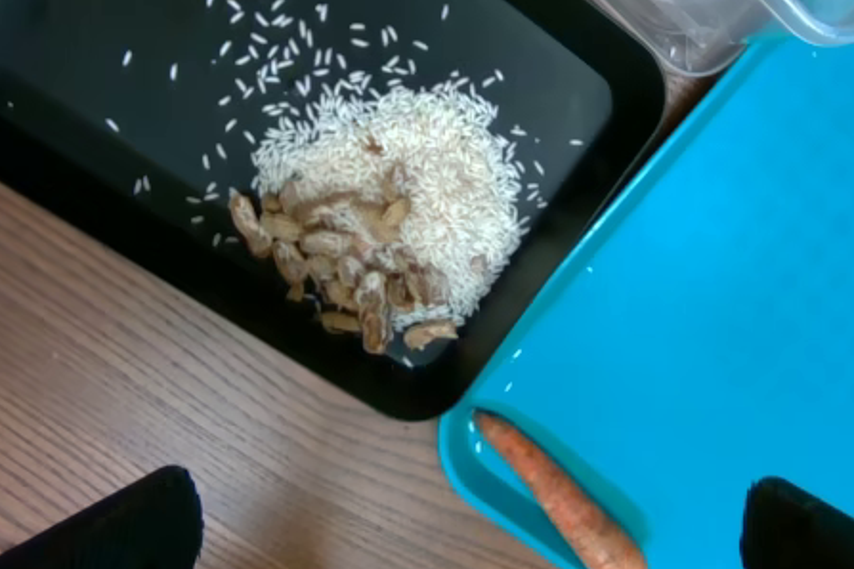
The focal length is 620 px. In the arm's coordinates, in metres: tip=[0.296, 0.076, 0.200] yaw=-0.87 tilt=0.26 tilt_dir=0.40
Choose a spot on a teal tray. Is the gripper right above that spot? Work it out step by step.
Teal tray: pixel (801, 325)
Spot straight below the gripper: (438, 268)
Error right in the picture ≈ 0.184 m
Error up in the picture ≈ -0.031 m
Picture right, in the arm's axes = (cos(yaw), sin(yaw)) = (cos(-0.87), sin(-0.87)) = (0.645, -0.764)
Picture up, in the arm's axes = (-sin(yaw), cos(yaw)) = (0.764, 0.645)
Move = error right × picture right + error up × picture up = 0.184 × (0.645, -0.764) + (-0.031) × (0.764, 0.645) = (0.095, -0.161) m
Goal = tip + move = (0.296, 0.076) + (0.095, -0.161) = (0.391, -0.085) m
Length of the move = √(0.095² + (-0.161)²) = 0.187 m
Lined up (within 0.02 m)? 0.187 ≥ 0.02, so no
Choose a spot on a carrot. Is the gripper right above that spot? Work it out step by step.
Carrot: pixel (606, 548)
Spot straight below the gripper: (438, 268)
Error right in the picture ≈ 0.083 m
Error up in the picture ≈ -0.139 m
Picture right, in the arm's axes = (cos(yaw), sin(yaw)) = (cos(-0.87), sin(-0.87)) = (0.645, -0.764)
Picture up, in the arm's axes = (-sin(yaw), cos(yaw)) = (0.764, 0.645)
Move = error right × picture right + error up × picture up = 0.083 × (0.645, -0.764) + (-0.139) × (0.764, 0.645) = (-0.053, -0.153) m
Goal = tip + move = (0.296, 0.076) + (-0.053, -0.153) = (0.243, -0.077) m
Length of the move = √((-0.053)² + (-0.153)²) = 0.162 m
Lined up (within 0.02 m)? 0.162 ≥ 0.02, so no
